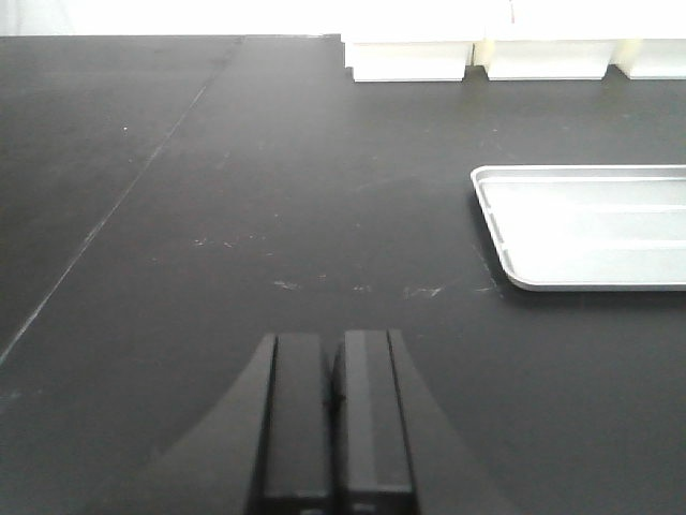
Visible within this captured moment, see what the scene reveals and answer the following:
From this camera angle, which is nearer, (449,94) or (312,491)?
(312,491)

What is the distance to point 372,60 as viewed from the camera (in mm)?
605

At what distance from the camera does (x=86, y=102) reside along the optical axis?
0.603 m

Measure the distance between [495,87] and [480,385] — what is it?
422 millimetres

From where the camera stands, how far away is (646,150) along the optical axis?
46.8 centimetres

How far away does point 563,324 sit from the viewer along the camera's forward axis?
30.3 cm

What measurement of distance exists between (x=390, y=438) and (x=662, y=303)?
299 millimetres

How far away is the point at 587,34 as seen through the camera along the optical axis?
0.558 metres

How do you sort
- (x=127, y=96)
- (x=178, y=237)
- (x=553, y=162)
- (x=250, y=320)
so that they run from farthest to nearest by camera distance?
(x=127, y=96), (x=553, y=162), (x=178, y=237), (x=250, y=320)

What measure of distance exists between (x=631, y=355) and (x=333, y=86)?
0.441 meters

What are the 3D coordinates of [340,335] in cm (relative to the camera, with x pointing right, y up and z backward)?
(0.5, -5.7, -30.1)

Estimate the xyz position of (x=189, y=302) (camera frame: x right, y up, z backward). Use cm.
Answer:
(-8.8, -4.1, -32.7)

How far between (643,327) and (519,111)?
0.304 m

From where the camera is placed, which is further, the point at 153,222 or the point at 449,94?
the point at 449,94

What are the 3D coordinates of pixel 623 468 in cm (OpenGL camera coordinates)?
(12.7, -10.1, -23.3)

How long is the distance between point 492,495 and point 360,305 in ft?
0.829

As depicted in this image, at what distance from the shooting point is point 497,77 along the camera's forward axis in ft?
2.003

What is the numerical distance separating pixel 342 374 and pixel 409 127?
45.4 centimetres

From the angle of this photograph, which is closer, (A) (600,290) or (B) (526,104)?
(A) (600,290)

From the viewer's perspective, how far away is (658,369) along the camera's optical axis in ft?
0.903

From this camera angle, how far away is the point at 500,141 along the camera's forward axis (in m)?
0.492

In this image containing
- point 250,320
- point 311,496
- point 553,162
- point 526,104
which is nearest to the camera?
point 311,496

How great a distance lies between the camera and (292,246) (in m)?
0.371
